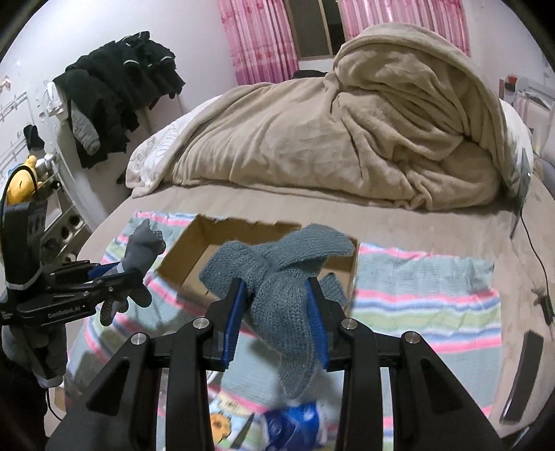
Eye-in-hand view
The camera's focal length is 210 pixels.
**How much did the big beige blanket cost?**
Can't tell from a photo.

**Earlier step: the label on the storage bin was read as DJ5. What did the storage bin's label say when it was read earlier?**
The label was read as DJ5.

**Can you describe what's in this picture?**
Black grippers reach over a bed with a pale striped cover, where blue-grey fabric hangs over a cardboard box, with a large beige blanket heaped behind it and dark clothes hanging by the wall.

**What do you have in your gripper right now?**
The gripper in front is holding a piece of blue-grey fabric.

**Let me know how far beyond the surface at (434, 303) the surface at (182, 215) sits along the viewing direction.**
~23.2 centimetres

